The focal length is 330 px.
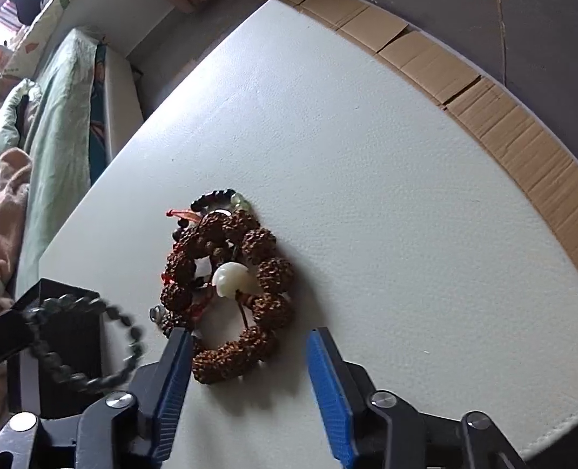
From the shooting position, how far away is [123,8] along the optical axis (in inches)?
47.41

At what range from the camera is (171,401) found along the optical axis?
0.078 metres

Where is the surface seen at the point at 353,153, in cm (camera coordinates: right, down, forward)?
(3.3, -4.2, 16.5)

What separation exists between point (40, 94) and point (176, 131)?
997mm

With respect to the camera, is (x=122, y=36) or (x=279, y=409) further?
(x=122, y=36)

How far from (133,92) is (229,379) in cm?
129.9

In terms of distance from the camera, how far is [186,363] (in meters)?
0.098

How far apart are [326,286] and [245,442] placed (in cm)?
9.0

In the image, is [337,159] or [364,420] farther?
[337,159]

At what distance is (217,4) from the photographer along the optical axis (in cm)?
127.1

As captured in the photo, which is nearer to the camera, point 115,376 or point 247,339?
point 247,339

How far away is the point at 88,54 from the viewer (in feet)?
3.181

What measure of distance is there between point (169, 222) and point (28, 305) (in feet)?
0.597

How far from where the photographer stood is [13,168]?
54.7 cm

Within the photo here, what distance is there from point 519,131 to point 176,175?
0.612 meters

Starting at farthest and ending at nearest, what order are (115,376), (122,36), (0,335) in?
(122,36) → (115,376) → (0,335)

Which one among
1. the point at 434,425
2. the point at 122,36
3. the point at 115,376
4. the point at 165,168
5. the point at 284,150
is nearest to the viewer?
the point at 434,425

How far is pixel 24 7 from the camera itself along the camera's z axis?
40.44 inches

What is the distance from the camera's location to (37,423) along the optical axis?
0.174 ft

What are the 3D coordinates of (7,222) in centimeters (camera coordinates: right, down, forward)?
(-50.8, -3.1, 44.6)

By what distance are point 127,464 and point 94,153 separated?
2.583 feet

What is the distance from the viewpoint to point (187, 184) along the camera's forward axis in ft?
0.760

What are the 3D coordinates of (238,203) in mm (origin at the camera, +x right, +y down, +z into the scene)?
(-29, -19, 194)
